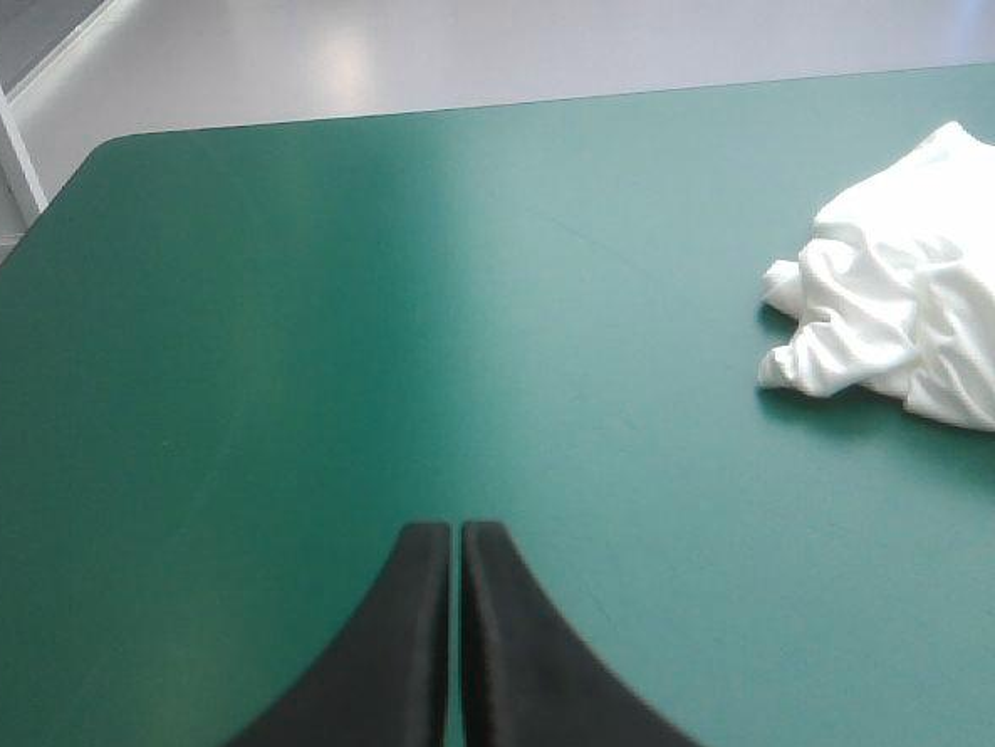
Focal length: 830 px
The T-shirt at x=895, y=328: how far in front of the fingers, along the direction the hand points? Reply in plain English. The approach depth from the fingertips to the T-shirt at x=895, y=328 is about 0.26 m.
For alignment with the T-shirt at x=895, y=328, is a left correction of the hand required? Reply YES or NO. NO
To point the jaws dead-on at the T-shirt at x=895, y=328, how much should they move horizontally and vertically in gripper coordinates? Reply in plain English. The sideways and vertical offset from the gripper's axis to the T-shirt at x=895, y=328 is 0.20 m right and 0.05 m down.
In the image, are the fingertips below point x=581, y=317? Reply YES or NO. YES.
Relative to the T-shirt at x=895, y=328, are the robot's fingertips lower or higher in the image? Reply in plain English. In the image, the robot's fingertips appear lower than the T-shirt at x=895, y=328.
